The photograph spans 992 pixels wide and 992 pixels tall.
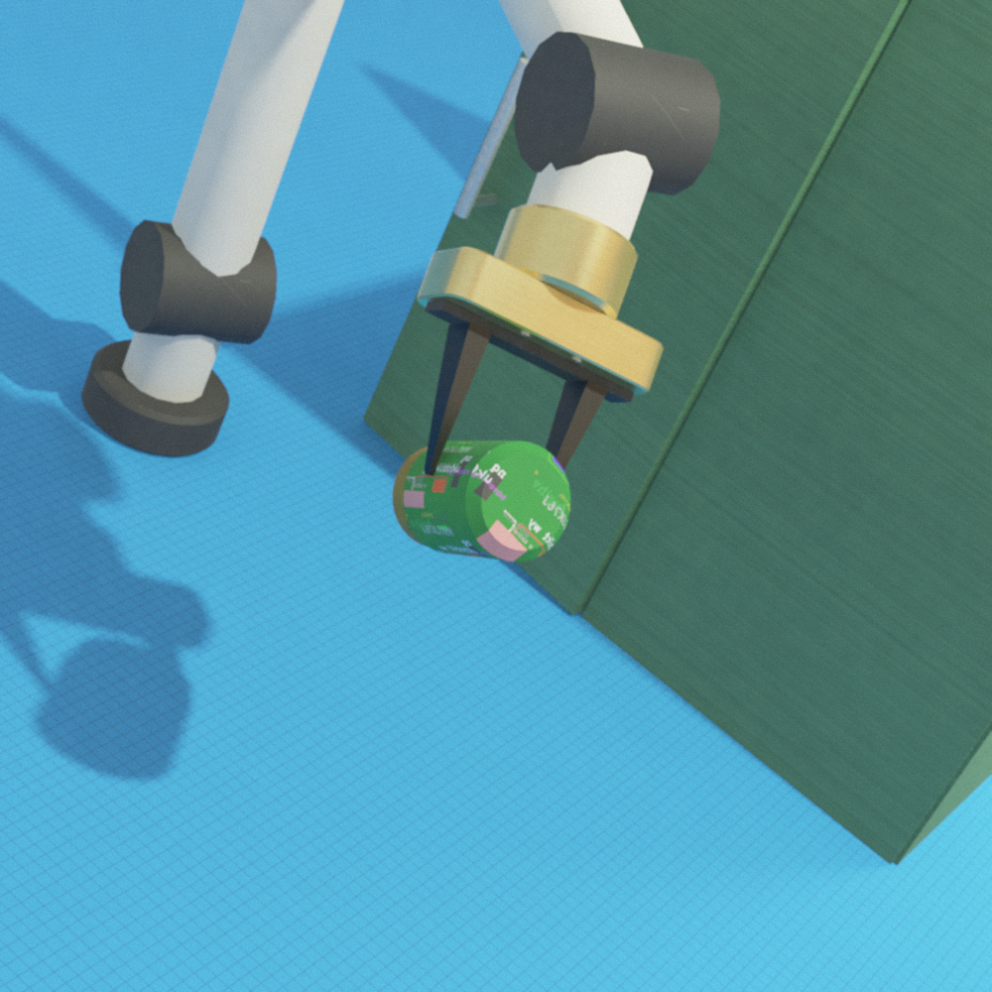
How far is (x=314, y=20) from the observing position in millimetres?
1266

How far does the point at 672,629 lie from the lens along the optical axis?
141.3cm

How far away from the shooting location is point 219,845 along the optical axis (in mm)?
1125

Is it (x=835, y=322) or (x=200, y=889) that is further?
(x=835, y=322)

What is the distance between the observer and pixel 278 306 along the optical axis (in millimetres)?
1650

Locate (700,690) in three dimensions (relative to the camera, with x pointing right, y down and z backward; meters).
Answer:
(0.144, 0.137, -1.412)

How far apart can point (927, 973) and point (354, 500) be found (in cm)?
51.6

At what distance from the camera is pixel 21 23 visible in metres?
1.895

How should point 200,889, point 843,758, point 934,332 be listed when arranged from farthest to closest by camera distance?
1. point 843,758
2. point 934,332
3. point 200,889

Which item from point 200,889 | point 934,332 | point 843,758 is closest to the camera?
point 200,889

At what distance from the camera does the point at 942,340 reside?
49.09 inches

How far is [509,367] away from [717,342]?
18.3 cm

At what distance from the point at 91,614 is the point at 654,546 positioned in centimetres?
39.8

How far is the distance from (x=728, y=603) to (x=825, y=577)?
0.079 m

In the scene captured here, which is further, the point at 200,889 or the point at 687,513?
the point at 687,513

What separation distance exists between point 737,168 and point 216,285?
0.356 metres

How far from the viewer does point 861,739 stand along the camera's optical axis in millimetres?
1349

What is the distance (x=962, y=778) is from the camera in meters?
1.342

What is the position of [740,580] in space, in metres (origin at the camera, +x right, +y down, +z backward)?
(0.167, 0.058, -1.372)

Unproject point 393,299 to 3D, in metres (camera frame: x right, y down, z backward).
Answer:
(-0.089, -0.171, -1.741)

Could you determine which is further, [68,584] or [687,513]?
[687,513]

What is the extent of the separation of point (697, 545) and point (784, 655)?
0.096m

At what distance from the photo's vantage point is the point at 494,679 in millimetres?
1353
